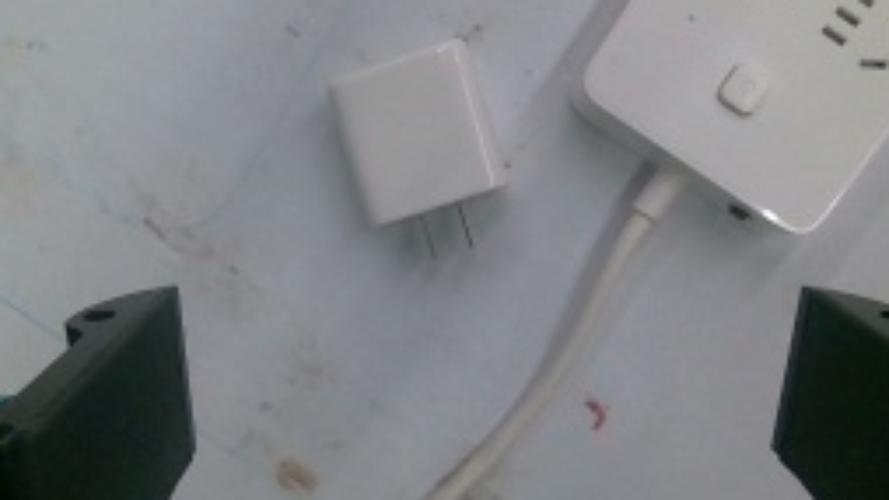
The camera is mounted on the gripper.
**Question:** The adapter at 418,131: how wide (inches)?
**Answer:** 1.7 inches

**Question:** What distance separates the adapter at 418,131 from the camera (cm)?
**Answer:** 23.9 centimetres

